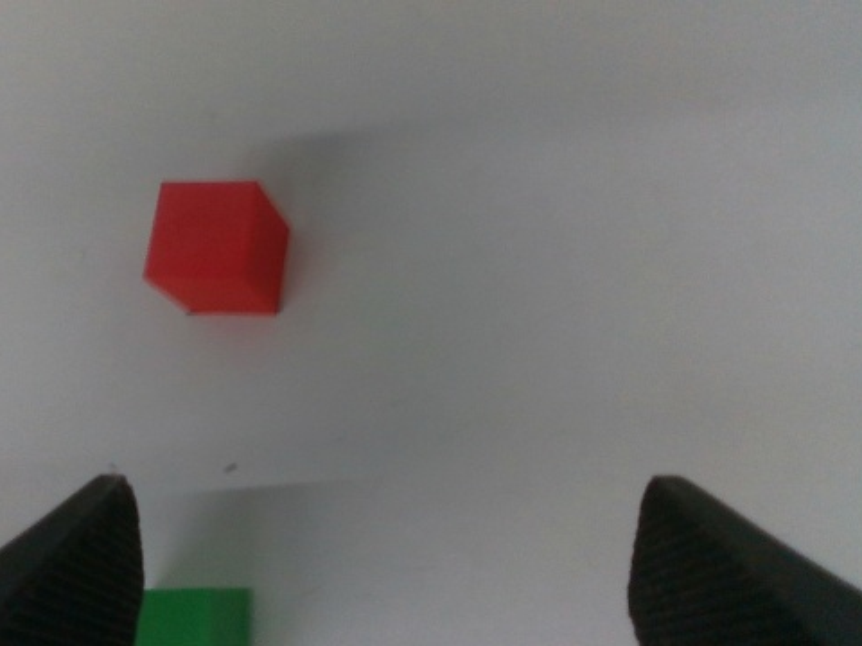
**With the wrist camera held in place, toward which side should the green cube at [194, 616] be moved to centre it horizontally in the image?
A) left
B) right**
B

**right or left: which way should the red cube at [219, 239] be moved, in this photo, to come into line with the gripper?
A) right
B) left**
A

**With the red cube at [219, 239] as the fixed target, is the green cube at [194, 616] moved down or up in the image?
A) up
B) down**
A

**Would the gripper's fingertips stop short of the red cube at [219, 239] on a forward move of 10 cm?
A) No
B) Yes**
B

